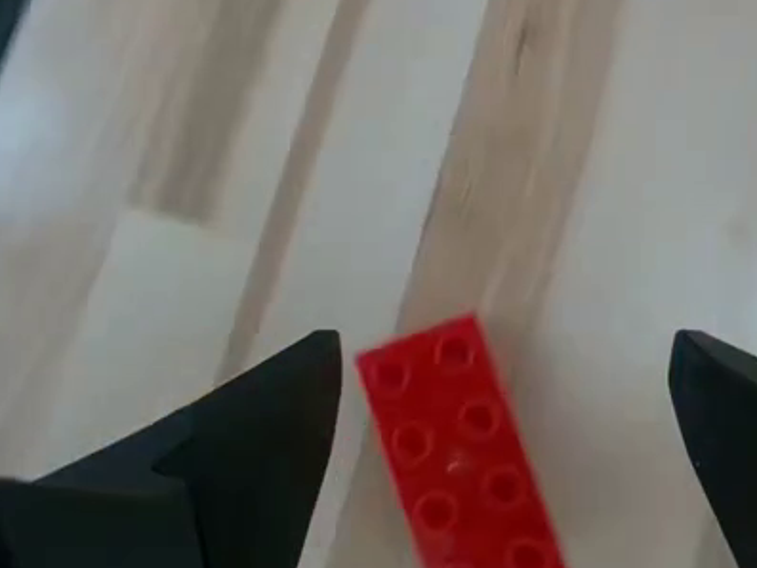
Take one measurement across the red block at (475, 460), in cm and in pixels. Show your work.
Physical size ≈ 3.0 cm
Edges: (395, 489), (521, 444)
Size in the image = √((521 - 395)² + (489 - 444)²) = 134 px
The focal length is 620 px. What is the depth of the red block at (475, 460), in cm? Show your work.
Depth = focal length × physical size / size in the image = 620 × 3.0 / 134 = 13.9 cm
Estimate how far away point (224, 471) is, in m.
0.063
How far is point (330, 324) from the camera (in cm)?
16.9
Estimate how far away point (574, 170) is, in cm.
17.2
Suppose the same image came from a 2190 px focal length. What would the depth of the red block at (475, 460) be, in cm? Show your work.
Depth = focal length × physical size / size in the image = 2190 × 3.0 / 134 = 49.0 cm
